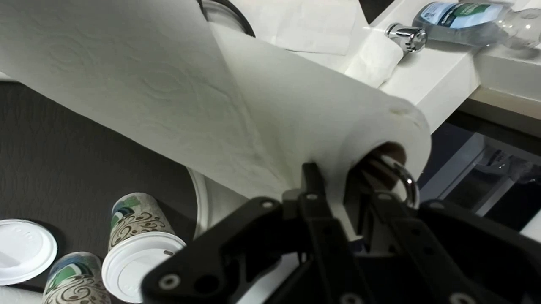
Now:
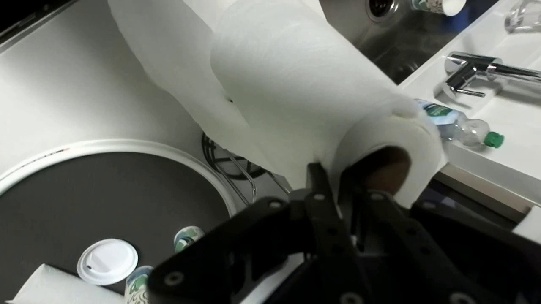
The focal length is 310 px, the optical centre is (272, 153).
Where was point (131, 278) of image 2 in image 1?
[53, 271]
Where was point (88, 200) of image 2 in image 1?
out of view
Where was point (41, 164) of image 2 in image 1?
out of view
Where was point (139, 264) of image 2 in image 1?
[63, 252]
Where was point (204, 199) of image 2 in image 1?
[148, 153]
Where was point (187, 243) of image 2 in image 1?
[123, 216]
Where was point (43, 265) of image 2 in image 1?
out of view
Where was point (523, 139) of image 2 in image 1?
out of view
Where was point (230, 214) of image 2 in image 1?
[191, 172]
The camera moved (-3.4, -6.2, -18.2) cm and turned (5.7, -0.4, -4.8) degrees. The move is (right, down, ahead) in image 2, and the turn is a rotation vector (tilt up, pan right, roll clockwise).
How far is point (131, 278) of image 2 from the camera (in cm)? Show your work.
Same point in image 1: (53, 271)
Lens distortion: small
Corrected for the turn = (53, 271) rotated by (-5.7, 0.4, 4.8) degrees = (37, 287)
Parallax in x = 37 - 131 = -94 px
Pixels from centre = 37 - 272 = -235 px
Depth = (focal length * move right - pixels from centre * move ahead) / parallax = (310 * (-3.4) - (-235) * (-18.2)) / (-94) = (-1054 - 4277) / (-94) = -5331 / (-94) = 56.7 cm
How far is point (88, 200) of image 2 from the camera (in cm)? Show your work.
Same point in image 1: out of view, so can't triangulate
Depth ~ 49.9 cm
